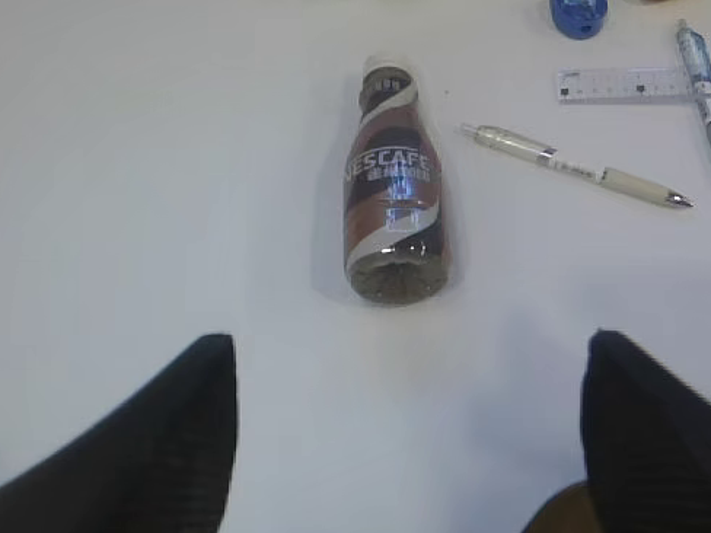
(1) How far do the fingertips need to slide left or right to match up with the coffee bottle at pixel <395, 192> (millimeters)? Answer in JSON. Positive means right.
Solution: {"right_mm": -4}
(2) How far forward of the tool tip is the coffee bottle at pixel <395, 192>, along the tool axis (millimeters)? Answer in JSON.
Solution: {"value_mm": 249}
